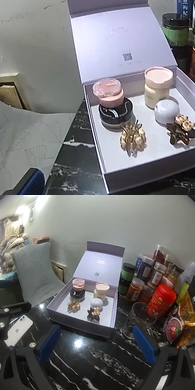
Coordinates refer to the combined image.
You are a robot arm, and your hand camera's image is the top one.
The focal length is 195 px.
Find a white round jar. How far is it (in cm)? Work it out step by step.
Pixel: (167, 112)
Opposite edges: (154, 116), (179, 107)
Span in the image = √((179 − 154)² + (116 − 107)²) = 27 px
Actual span ≈ 5.1 cm
Depth = focal length × actual span / span in the image = 195 × 5.1 / 27 = 36.8 cm
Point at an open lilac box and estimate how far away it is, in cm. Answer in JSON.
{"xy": [162, 167], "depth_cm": 27.7}
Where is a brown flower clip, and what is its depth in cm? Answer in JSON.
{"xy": [181, 130], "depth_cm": 33.3}
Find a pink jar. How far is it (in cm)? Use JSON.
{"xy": [108, 92], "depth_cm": 37.2}
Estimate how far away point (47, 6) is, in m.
0.582
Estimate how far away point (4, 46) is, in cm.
71.2
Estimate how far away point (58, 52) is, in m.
0.704
